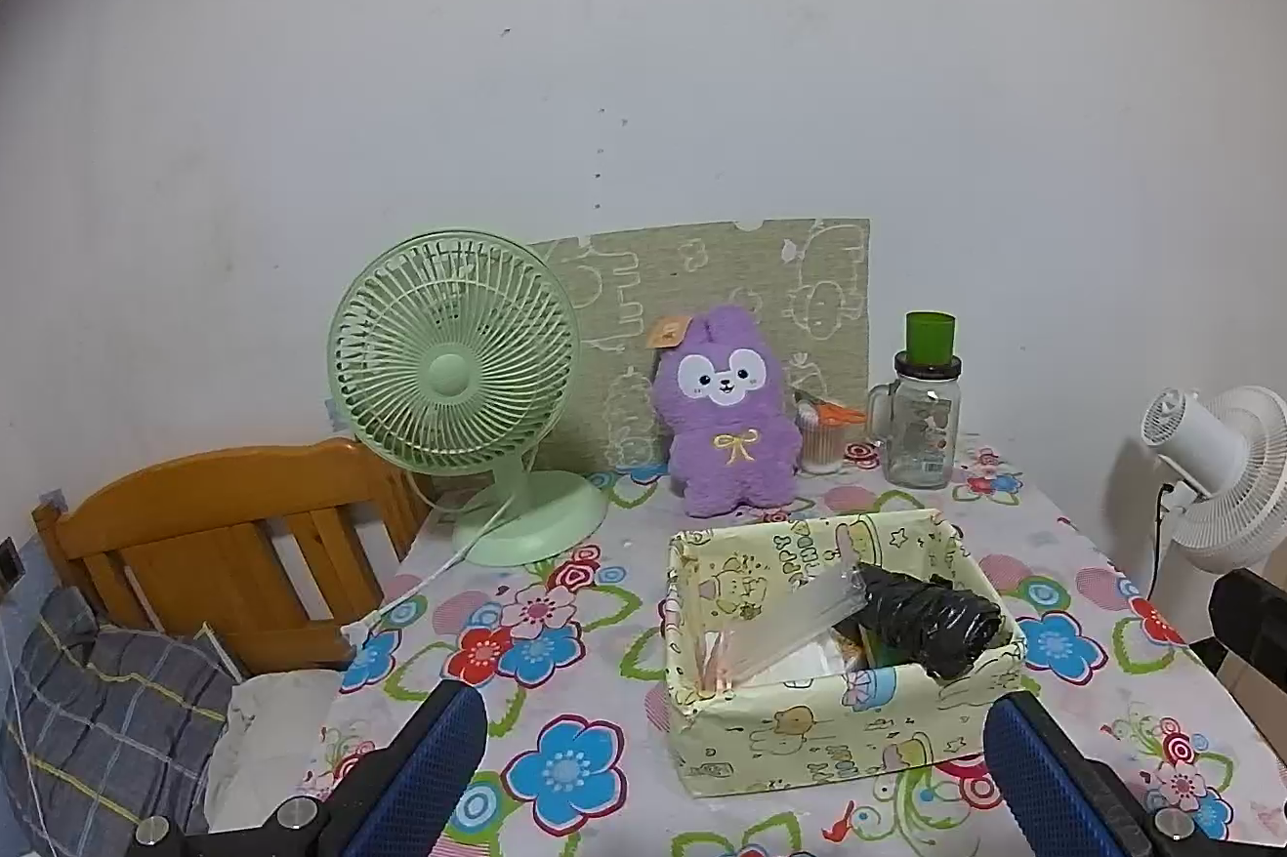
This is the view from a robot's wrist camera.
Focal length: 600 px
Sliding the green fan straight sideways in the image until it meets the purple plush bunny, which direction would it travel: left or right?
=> right
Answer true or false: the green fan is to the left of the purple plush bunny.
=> true
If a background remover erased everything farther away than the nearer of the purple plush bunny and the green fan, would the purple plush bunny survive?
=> no
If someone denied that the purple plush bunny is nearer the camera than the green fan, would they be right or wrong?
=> right
